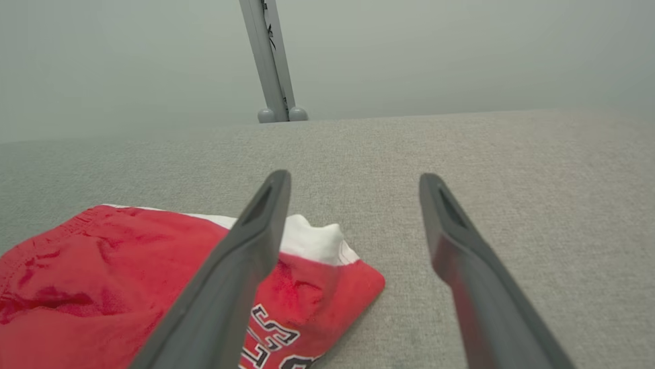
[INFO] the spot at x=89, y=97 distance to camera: 0.76 metres
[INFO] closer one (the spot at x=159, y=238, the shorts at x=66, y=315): The shorts at x=66, y=315
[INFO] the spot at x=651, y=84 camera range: 0.55 metres
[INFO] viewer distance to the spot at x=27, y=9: 0.65 metres
